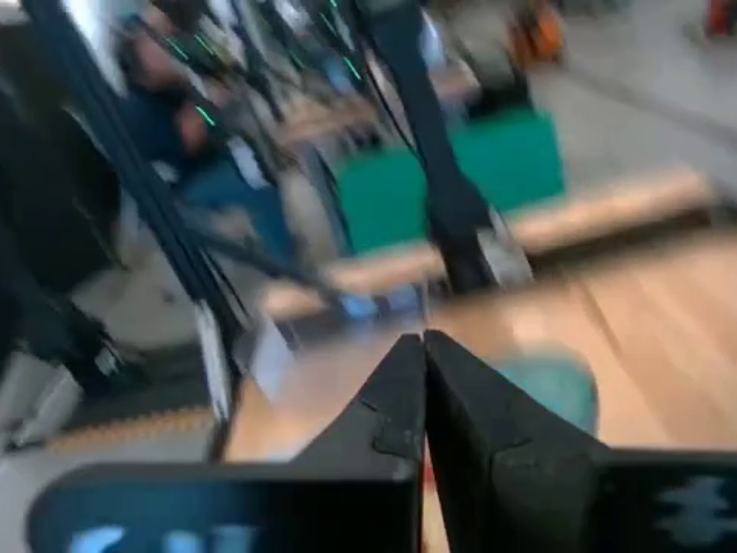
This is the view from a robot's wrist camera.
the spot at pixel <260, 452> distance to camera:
23 in
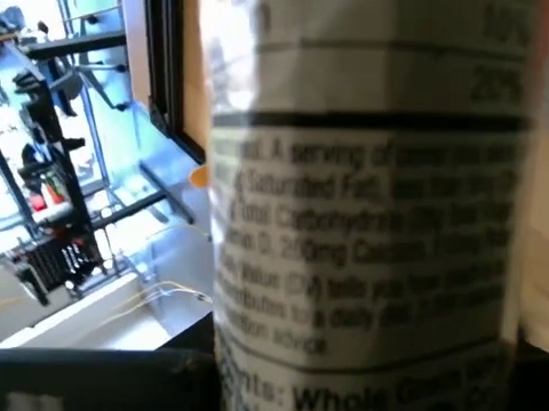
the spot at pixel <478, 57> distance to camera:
2 in
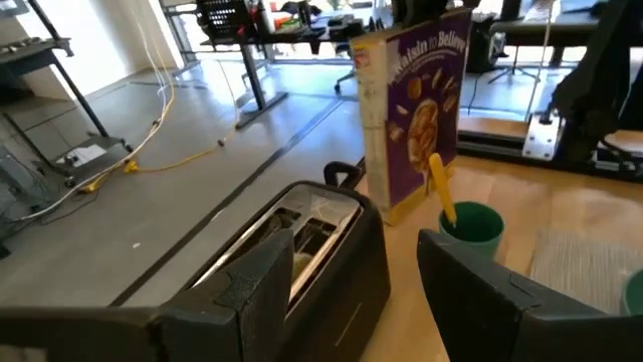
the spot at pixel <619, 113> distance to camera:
20 in
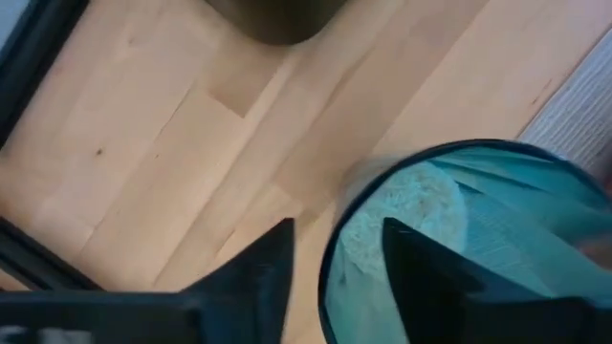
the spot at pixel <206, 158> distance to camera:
10 in
